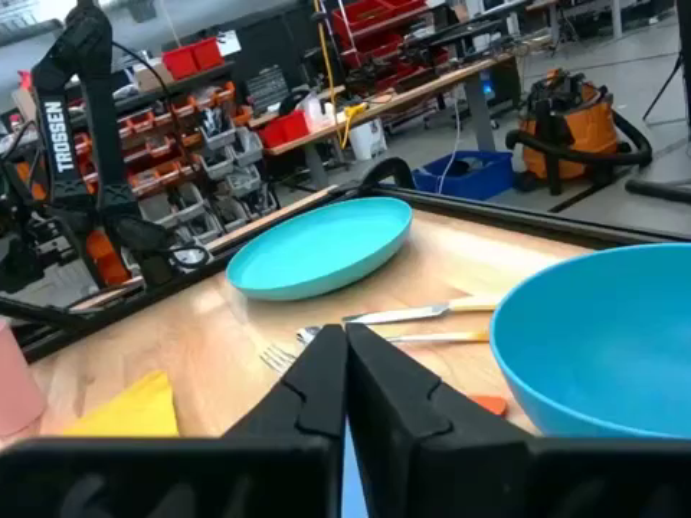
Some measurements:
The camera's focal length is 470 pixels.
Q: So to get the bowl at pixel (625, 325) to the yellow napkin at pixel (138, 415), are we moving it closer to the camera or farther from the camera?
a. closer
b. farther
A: b. farther
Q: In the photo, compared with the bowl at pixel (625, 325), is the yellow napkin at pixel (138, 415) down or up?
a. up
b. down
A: b. down
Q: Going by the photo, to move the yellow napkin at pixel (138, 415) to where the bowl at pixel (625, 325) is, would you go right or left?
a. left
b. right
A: b. right
